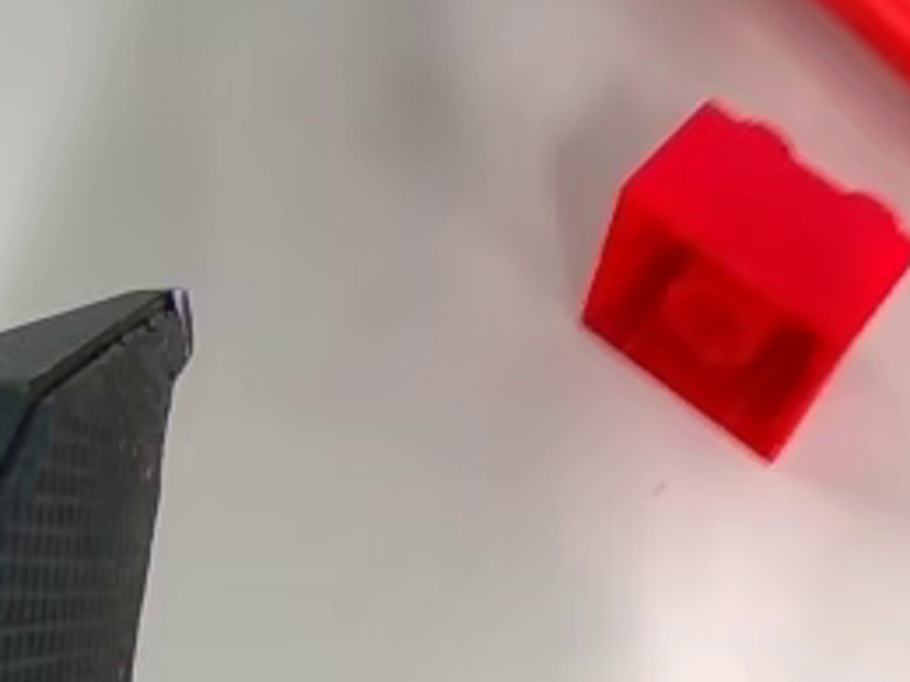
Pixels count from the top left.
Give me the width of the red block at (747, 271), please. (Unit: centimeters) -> 3.1
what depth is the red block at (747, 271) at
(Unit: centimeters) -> 15.6
